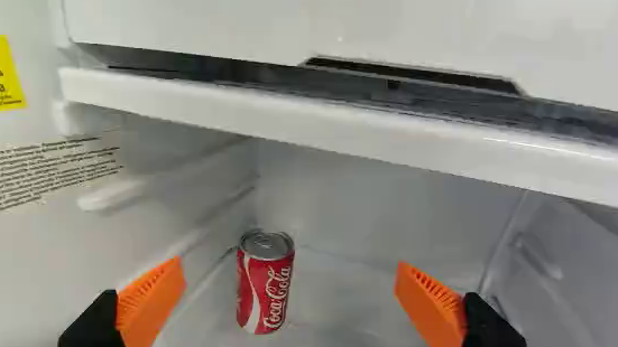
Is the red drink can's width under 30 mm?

nope

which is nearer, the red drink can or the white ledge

white ledge

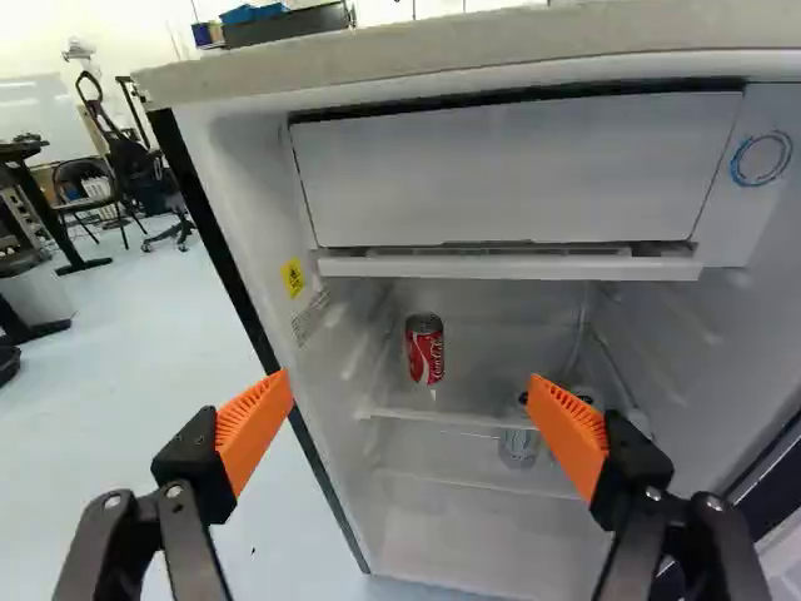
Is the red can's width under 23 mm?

nope

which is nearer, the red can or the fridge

fridge

